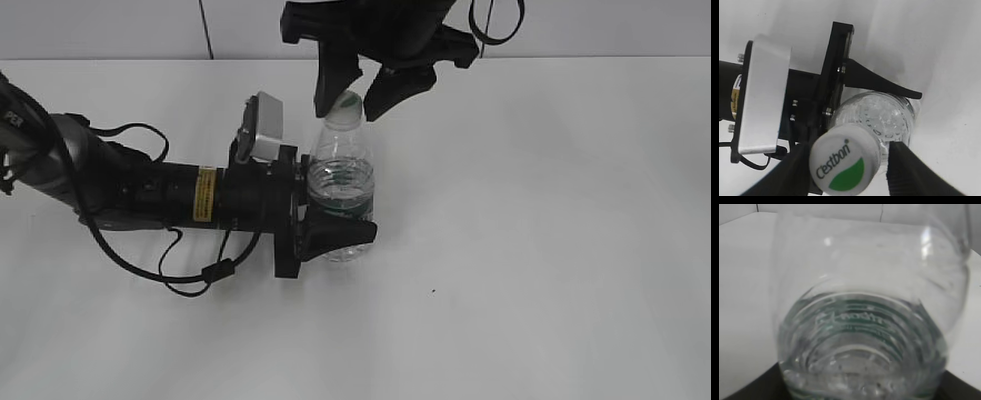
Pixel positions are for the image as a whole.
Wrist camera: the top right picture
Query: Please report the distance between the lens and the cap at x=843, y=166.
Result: Roughly 10.5 cm.
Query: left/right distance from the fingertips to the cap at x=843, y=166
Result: Left: 0.3 cm.
